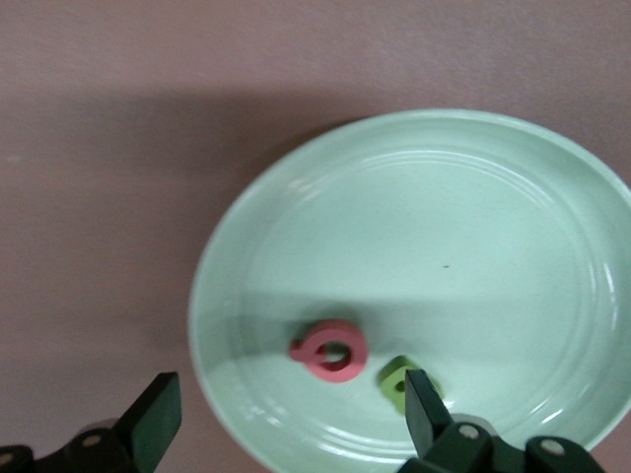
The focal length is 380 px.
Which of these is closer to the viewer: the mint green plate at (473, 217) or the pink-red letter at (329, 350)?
The mint green plate is the nearer one.
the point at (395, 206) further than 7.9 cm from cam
Yes
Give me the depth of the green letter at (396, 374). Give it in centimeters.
About 18.7 cm from the camera.
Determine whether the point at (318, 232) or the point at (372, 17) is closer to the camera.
The point at (372, 17) sits closer.
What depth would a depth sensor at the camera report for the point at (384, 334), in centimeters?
18.5 cm from the camera.
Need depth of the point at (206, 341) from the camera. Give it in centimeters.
Somewhere near 17.1 cm.
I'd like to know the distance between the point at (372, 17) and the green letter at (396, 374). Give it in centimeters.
Roughly 15.8 cm.
